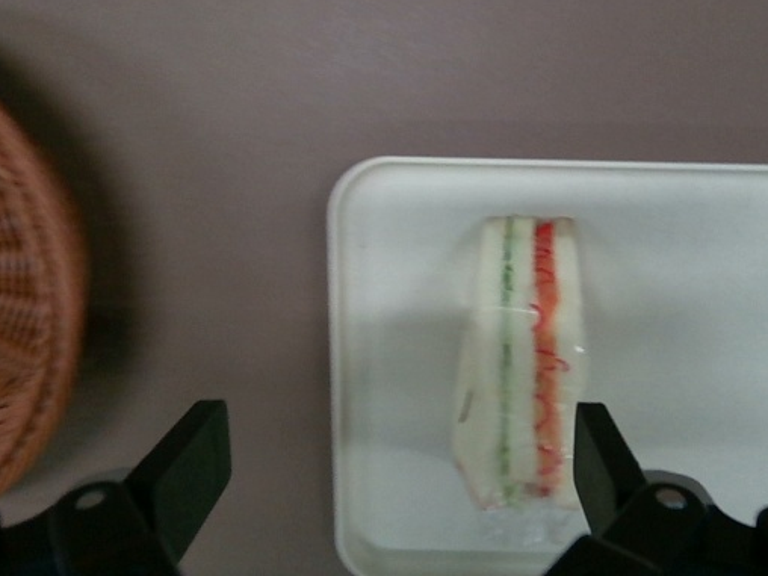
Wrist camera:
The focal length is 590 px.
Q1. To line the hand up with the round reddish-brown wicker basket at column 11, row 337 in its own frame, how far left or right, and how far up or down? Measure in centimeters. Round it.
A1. 24 cm to the left / 4 cm down

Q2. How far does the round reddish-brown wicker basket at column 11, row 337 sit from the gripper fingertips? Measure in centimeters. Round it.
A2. approx. 29 cm

